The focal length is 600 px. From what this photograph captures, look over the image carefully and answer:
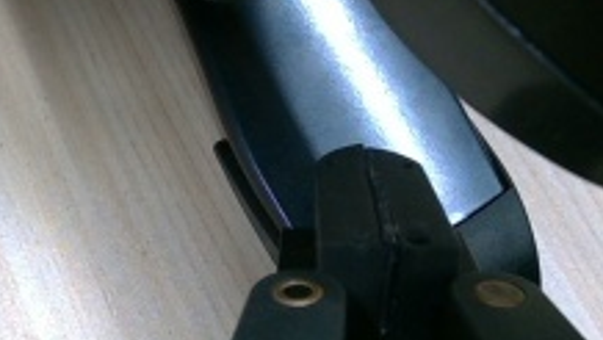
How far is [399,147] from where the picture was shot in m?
0.119

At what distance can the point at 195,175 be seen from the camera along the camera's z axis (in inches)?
5.08

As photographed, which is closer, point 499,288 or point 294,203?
point 499,288

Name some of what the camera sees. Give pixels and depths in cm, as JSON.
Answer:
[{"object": "stapler", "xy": [349, 67], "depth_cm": 12.3}]

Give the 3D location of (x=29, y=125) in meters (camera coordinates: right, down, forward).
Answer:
(-0.058, -0.010, 0.129)

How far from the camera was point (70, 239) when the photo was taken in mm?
123

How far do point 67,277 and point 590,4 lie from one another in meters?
0.111

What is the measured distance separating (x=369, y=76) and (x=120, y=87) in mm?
55

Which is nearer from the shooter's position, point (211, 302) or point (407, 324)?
point (407, 324)

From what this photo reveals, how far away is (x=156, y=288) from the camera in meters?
0.121

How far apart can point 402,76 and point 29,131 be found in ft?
0.262

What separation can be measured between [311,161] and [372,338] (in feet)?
0.183

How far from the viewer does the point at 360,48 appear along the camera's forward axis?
125 millimetres

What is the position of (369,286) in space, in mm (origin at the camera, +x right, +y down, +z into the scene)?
(7, 12, 63)

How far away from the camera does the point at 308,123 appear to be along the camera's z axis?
119 millimetres

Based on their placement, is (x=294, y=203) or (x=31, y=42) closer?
(x=294, y=203)

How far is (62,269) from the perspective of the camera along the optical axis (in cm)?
12.1

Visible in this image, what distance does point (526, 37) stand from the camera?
0.127ft
